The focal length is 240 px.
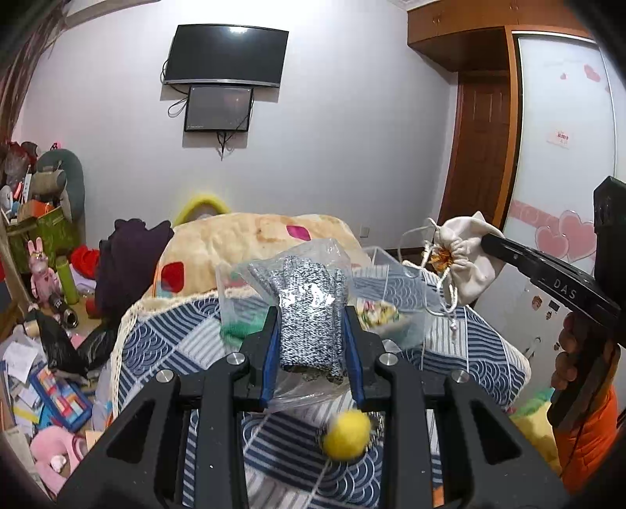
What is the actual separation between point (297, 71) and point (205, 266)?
55.93 inches

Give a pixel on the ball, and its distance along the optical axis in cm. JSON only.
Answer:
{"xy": [346, 434], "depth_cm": 15.2}

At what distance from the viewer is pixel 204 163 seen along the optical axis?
1.322 m

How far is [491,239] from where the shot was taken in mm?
170

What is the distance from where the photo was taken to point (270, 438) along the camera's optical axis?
0.177 metres

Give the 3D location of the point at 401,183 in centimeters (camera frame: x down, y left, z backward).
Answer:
(-62.6, -78.8, -199.0)

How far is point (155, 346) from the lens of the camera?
0.819 feet

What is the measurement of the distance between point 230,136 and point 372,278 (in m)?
1.340

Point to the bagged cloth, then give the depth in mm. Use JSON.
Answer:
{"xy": [308, 313], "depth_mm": 106}

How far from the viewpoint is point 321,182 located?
5.559ft

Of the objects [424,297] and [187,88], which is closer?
[424,297]

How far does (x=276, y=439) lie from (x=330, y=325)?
0.168 metres

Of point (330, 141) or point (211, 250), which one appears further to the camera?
point (330, 141)

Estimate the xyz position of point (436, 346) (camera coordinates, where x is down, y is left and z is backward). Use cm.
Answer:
(13.1, -17.4, -29.0)

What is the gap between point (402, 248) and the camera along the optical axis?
2.343 m

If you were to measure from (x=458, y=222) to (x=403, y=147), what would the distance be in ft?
6.480

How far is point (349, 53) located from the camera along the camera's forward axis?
4.316ft

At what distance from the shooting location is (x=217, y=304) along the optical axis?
1.142ft

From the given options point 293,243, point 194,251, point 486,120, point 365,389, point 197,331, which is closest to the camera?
point 365,389

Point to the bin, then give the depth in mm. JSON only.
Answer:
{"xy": [387, 260], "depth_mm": 365}
